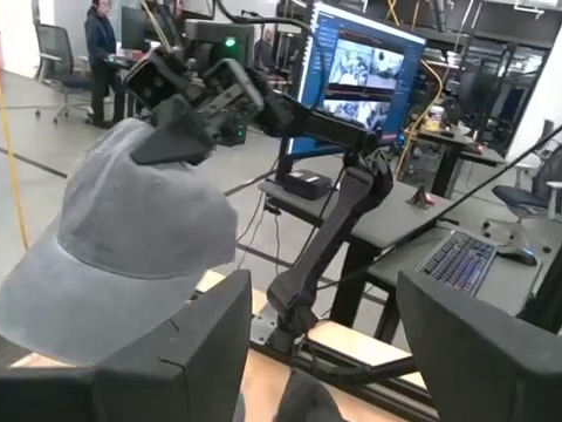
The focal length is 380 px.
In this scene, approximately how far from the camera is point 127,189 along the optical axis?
11.90 inches

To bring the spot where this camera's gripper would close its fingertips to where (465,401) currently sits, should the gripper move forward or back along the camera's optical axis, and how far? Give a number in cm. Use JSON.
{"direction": "back", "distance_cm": 3.8}

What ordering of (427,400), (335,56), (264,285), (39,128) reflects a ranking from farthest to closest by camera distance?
1. (39,128)
2. (264,285)
3. (335,56)
4. (427,400)

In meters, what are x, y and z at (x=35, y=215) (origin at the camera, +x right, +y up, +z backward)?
(-1.754, -0.030, -2.711)

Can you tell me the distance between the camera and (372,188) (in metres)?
0.61

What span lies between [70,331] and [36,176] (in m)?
3.59

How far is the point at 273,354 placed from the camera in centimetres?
74.0

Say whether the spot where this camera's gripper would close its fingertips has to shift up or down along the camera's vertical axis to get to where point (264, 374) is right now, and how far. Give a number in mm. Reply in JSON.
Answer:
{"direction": "down", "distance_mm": 284}

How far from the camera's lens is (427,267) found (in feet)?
3.35

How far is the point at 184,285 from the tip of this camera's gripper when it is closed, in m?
0.23

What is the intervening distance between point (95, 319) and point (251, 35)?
32.4 cm

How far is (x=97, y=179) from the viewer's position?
306 mm

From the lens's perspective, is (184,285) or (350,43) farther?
(350,43)

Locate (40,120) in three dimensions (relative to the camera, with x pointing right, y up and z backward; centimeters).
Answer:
(-299.6, 113.0, -472.8)

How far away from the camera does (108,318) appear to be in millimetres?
286

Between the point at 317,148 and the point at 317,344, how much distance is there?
58.7 centimetres

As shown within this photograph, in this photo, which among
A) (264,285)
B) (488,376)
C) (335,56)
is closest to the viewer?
(488,376)

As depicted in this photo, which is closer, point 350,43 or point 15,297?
point 15,297

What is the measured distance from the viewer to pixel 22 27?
4.44 metres

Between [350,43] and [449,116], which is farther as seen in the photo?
[449,116]

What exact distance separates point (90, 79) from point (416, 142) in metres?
3.87

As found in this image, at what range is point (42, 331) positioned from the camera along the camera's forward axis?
270 millimetres

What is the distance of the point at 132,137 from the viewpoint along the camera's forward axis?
1.085 ft

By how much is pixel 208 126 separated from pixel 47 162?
3.86 metres

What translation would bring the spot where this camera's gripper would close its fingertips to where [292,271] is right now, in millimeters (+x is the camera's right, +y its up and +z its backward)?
(10, -94, -606)

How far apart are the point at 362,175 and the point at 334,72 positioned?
0.56 meters

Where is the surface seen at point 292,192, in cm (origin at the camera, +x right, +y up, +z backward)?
(3.6, 5.7, -121.1)
